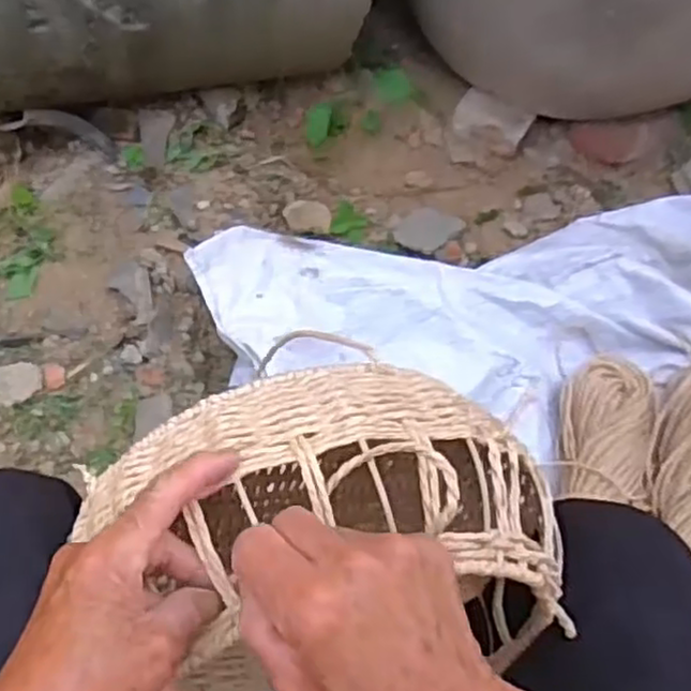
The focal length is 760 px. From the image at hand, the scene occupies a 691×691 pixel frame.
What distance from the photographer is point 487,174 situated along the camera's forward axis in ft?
4.515

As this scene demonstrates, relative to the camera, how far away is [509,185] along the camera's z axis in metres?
1.387

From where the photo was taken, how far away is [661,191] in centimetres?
147.8

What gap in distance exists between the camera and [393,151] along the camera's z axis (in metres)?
1.426

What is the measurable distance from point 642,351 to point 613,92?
41.3cm

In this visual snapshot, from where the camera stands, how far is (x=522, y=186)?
1.391 metres

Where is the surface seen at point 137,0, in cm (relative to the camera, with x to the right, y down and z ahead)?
(-28.4, -46.3, 98.8)

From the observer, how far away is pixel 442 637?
0.989 feet

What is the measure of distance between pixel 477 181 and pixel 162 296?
0.596 metres

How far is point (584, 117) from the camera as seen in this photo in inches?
54.34

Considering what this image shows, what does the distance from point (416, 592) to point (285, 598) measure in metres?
0.050

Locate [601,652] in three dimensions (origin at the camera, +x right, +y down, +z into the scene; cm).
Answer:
(13.5, 17.2, 45.7)

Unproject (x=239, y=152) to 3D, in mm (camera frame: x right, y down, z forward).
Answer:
(-188, -325, 1274)

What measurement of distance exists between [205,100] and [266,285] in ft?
1.678

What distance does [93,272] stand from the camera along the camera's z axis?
111.4 centimetres

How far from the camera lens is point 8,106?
106.7 centimetres
